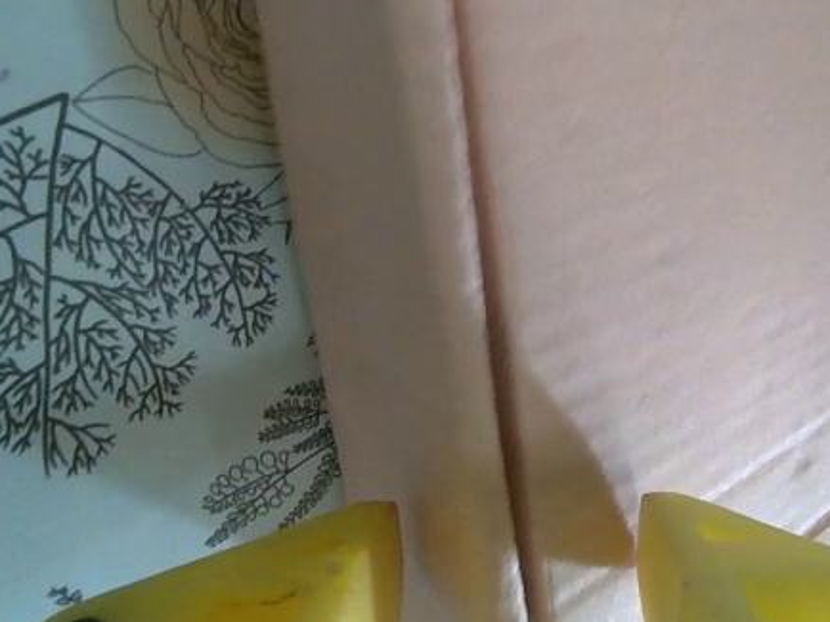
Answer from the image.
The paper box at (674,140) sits 5.3 centimetres from the gripper's fingertips.
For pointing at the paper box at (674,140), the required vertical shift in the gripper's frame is up.
